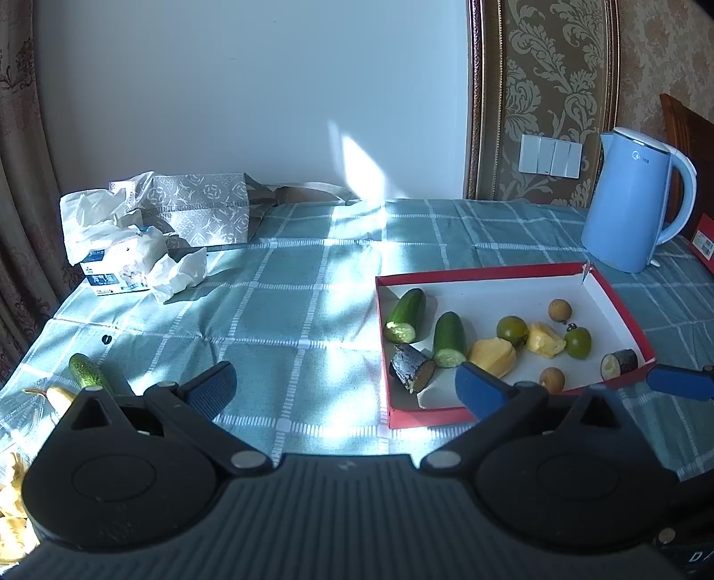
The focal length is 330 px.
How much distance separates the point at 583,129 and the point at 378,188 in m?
0.550

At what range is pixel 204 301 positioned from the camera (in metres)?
0.428

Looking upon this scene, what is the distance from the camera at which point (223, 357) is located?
0.348 m

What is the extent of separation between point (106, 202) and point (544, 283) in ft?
2.254

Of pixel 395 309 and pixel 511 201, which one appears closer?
pixel 395 309

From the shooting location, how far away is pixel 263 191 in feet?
1.930

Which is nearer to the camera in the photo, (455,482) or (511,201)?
(455,482)

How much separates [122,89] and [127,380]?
2.668ft

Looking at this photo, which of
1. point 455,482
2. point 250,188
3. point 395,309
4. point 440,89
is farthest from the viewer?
point 440,89

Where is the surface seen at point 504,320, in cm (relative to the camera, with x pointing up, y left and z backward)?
(-4.0, -17.0, -32.8)

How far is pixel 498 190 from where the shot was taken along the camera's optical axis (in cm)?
69.4

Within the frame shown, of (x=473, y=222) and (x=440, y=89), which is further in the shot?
(x=440, y=89)

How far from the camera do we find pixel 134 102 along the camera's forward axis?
0.672 m

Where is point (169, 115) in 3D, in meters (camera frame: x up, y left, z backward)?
(0.439, 0.463, -0.703)

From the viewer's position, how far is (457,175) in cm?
73.2

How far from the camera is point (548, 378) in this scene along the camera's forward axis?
0.266m

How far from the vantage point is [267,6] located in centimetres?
54.3

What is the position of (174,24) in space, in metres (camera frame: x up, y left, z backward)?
(0.644, 0.428, -0.554)

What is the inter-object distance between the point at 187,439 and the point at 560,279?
475mm

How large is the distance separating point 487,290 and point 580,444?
0.372m

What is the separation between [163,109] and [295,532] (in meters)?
0.944

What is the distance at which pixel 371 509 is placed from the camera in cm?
4.7

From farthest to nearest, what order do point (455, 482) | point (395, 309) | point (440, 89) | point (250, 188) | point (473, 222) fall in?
point (440, 89) > point (473, 222) > point (250, 188) > point (395, 309) > point (455, 482)
